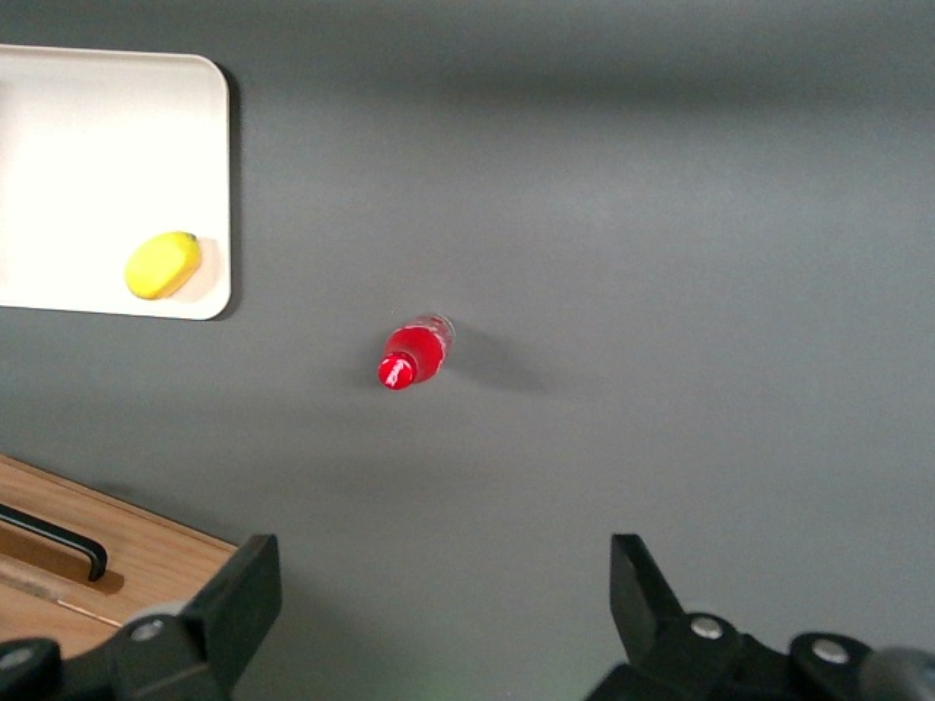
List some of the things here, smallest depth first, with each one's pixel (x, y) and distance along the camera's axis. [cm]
1. red bottle: [414, 352], 46.0 cm
2. wooden drawer cabinet: [46, 589], 53.1 cm
3. yellow mango: [162, 263], 55.8 cm
4. white tray: [102, 154], 58.1 cm

